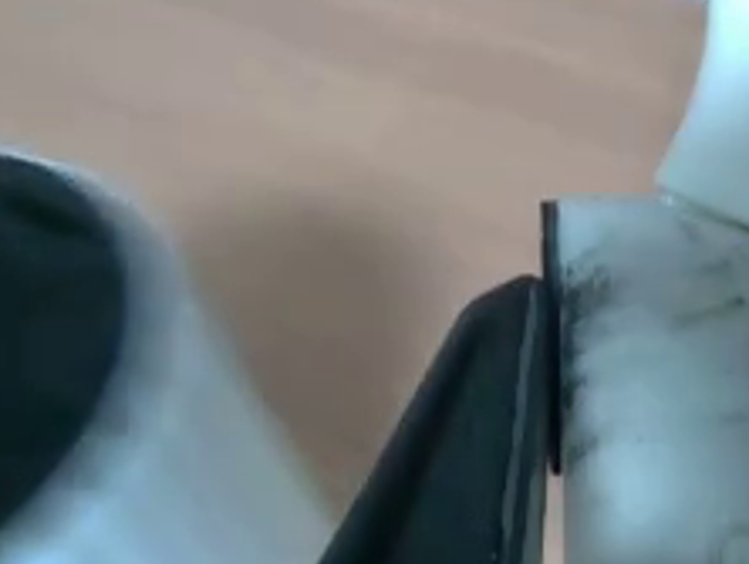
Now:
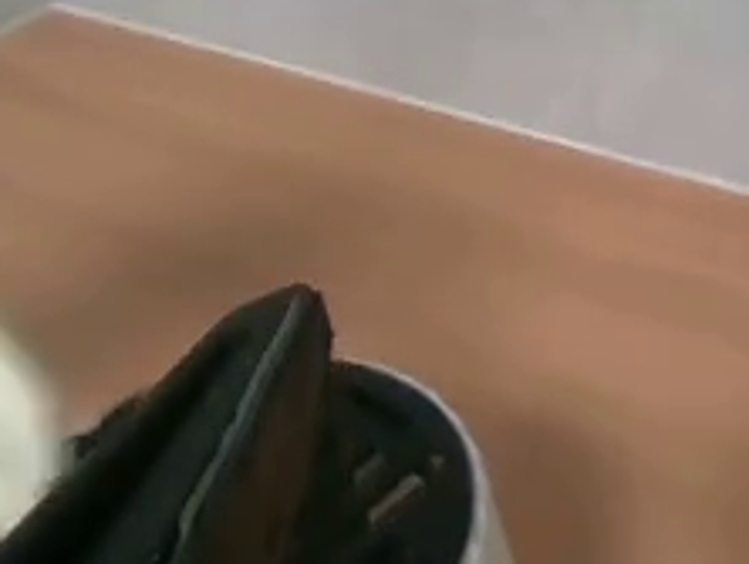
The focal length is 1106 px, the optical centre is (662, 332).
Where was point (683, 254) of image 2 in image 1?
[492, 29]
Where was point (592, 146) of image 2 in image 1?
out of view
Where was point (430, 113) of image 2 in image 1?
out of view
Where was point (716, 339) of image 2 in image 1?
[526, 125]
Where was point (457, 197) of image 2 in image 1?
out of view
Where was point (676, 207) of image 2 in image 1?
out of view
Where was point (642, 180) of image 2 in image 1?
out of view
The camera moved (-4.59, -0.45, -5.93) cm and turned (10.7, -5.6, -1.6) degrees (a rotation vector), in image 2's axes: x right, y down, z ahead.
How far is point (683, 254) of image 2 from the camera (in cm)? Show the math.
In image 1: (492, 29)
Lens distortion: small
Without the rotation = (492, 29) rotated by (-10.7, 5.6, 1.6) degrees = (611, 242)
Disparity in x = 611 - 683 = -72 px
Pixels from centre = 611 - 662 = -51 px
Depth = (focal length × move right - pixels from centre × move ahead) / disparity = (1106 × (-4.59) - (-51) × (-5.93)) / (-72) = (-5076.54 - 302.43) / (-72) = -5378.97 / (-72) = 74.7 cm
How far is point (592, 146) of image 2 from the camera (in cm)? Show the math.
In image 1: out of view, so can't triangulate
Depth by eye ≈ 84.9 cm
